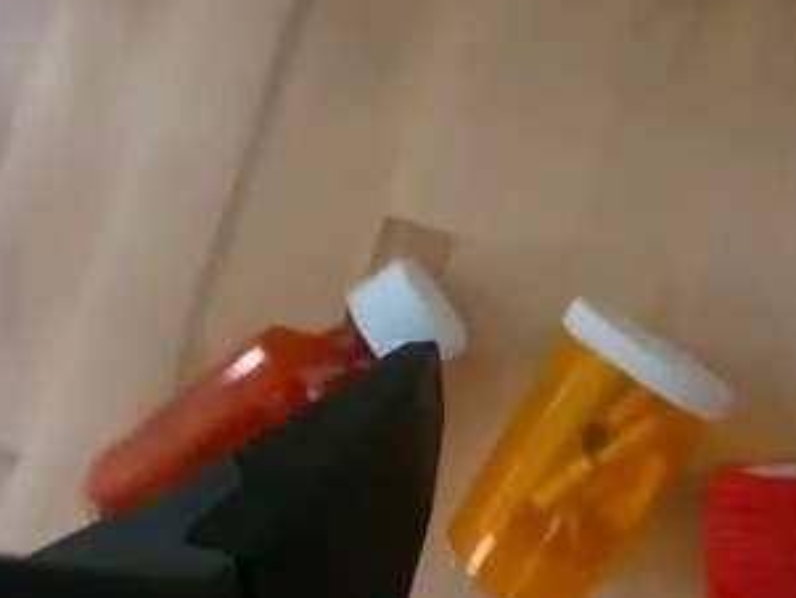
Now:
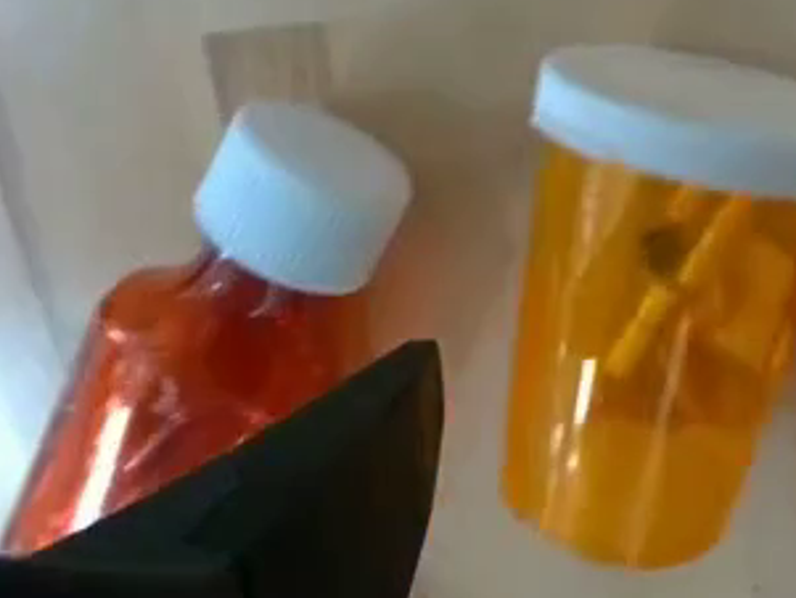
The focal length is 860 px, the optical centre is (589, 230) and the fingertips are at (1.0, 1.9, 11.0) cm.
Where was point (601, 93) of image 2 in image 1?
[606, 320]
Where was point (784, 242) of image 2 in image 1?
[665, 457]
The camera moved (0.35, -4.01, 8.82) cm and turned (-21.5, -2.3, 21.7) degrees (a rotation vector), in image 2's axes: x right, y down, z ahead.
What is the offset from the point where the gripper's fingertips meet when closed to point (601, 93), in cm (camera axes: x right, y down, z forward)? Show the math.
In image 1: (606, 320)
Lens distortion: small
Without the rotation = (606, 320) rotated by (21.5, 2.3, -21.7) degrees = (612, -21)
Shift in y = -21 − 93 = -114 px
Pixels from centre = -21 − 230 = -251 px
Depth = (focal length × move down − pixels from centre × move ahead) ÷ shift = (860 × (-4.01) − (-251) × 8.82) ÷ (-114) = (-3448.6 − (-2213.82)) ÷ (-114) = -1234.78 ÷ (-114) = 10.8 cm
Right of the camera = (x − centre x) × depth ÷ focal length = (601 − 589) × 10.8 ÷ 860 = 0.2 cm
Down from the camera = (y − centre y) × depth ÷ focal length = (93 − 230) × 10.8 ÷ 860 = -1.7 cm
Offset = (right, down, depth) − fingertips = (0.2, -1.7, 10.8) − (1.0, 1.9, 11.0) = (-0.8, -3.6, -0.2) cm
Between the fingers? no
